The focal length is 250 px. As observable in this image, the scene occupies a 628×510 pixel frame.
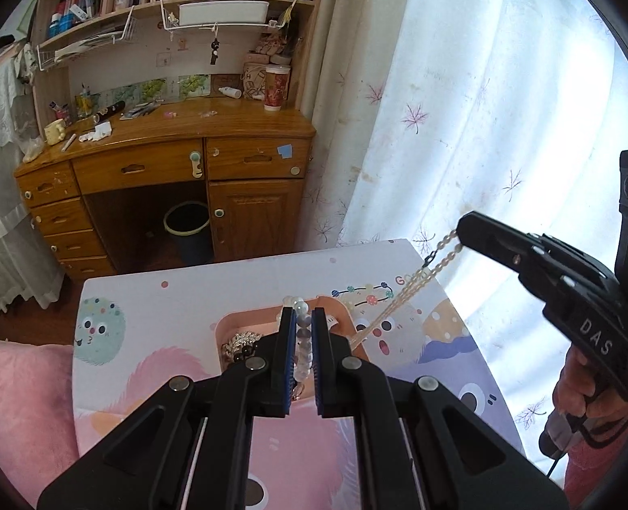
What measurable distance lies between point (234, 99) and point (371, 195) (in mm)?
801

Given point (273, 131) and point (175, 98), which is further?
point (175, 98)

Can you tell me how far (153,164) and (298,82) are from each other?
0.665 m

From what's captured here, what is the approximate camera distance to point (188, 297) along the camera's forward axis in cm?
34.8

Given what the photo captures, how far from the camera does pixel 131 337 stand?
10.90 inches

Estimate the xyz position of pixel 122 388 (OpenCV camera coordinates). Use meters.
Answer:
(-0.255, 0.184, 0.225)

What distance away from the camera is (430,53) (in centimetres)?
30.8

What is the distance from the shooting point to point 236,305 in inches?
14.10

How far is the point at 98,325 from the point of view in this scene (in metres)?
0.268

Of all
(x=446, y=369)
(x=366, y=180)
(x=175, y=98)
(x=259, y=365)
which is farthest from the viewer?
(x=175, y=98)

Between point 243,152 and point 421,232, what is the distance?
0.563 meters

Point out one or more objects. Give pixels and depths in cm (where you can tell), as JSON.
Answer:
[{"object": "pearly chain necklace", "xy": [412, 290]}, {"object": "pink jewelry tray", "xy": [238, 322], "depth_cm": 31.7}, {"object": "cartoon-printed desk", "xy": [157, 300], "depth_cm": 33.0}]

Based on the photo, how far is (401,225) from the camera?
55.5 cm

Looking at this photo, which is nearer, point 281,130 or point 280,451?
point 280,451

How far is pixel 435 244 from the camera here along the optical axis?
0.464 metres

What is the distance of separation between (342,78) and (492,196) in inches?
21.86

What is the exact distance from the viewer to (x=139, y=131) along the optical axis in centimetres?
57.0

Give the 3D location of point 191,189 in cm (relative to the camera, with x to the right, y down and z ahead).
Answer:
(-61.5, -32.4, 111.2)
